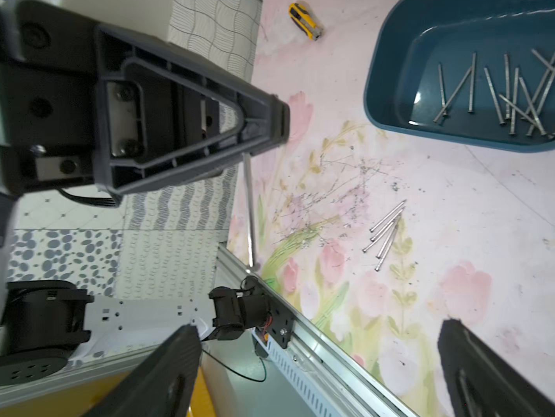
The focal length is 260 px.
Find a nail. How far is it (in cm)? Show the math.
Position in the image: (498, 109)
Opposite edges: (484, 67), (503, 124)
Size in the image = √((503 − 484)² + (124 − 67)²) = 60 px
Physical size ≈ 7.1 cm
Distance from the camera = focal length × physical size ÷ size in the image = 260 × 7.1 ÷ 60 = 30.8 cm
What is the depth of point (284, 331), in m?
0.539
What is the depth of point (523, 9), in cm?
28.9
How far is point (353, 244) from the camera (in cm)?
44.7
